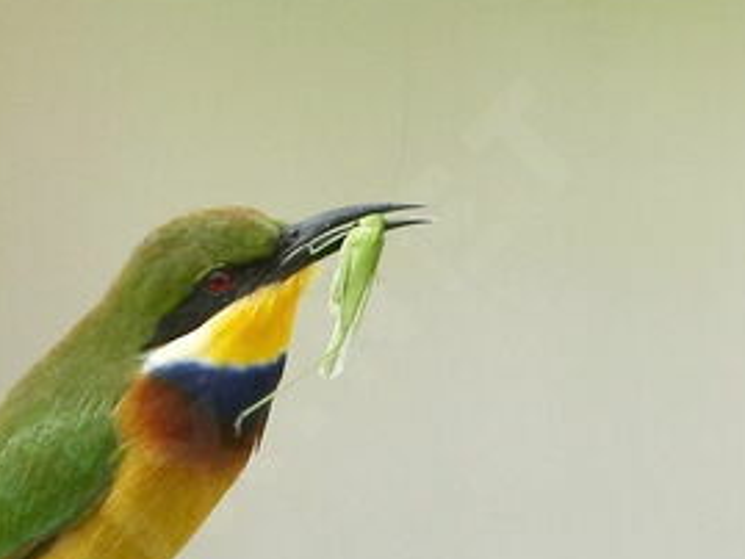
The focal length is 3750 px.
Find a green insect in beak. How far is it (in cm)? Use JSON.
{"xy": [353, 289], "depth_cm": 59.7}
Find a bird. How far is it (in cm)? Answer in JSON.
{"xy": [78, 477], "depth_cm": 69.0}
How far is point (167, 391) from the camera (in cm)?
68.9
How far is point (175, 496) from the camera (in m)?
0.69
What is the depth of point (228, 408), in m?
0.69
